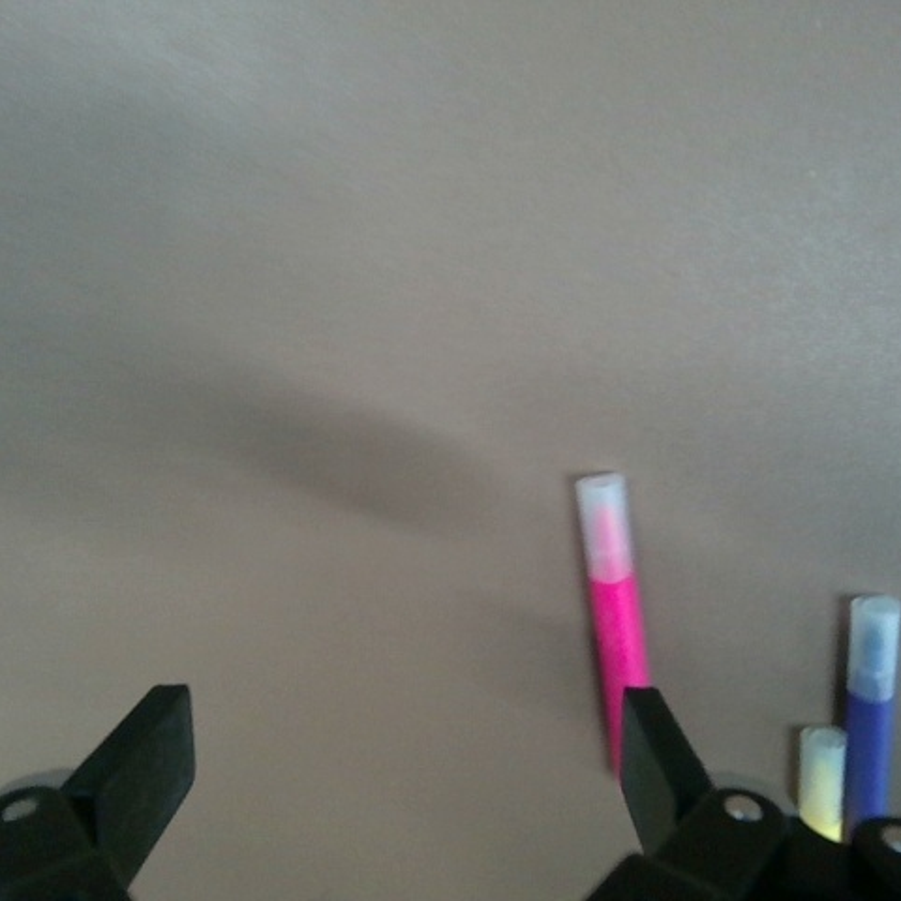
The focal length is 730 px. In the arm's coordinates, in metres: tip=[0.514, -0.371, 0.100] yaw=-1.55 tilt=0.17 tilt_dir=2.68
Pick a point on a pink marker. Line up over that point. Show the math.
Pink marker: at (614, 622)
Spot straight below the gripper: (447, 561)
Error right in the picture ≈ 0.060 m
Error up in the picture ≈ -0.020 m
Picture right, in the arm's axes = (cos(yaw), sin(yaw)) = (cos(-1.55), sin(-1.55)) = (0.021, -1.000)
Picture up, in the arm's axes = (-sin(yaw), cos(yaw)) = (1.000, 0.021)
Move = error right · picture right + error up · picture up = 0.060 · (0.021, -1.000) + (-0.020) · (1.000, 0.021) = (-0.019, -0.060) m
Goal = tip + move = (0.514, -0.371) + (-0.019, -0.060) = (0.495, -0.431) m
Length of the move = √((-0.019)² + (-0.060)²) = 0.063 m
Lined up before moving (within 0.02 m)? 0.063 ≥ 0.02, so no
